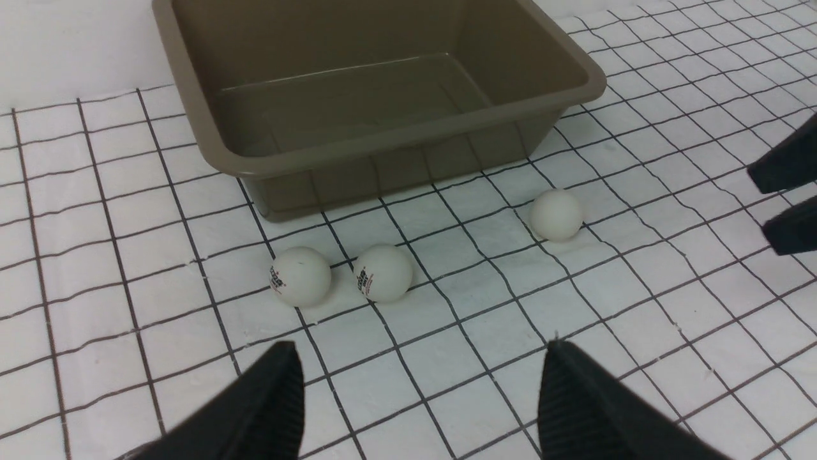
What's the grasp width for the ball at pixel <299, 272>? 3.8 centimetres
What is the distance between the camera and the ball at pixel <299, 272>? 36.6 centimetres
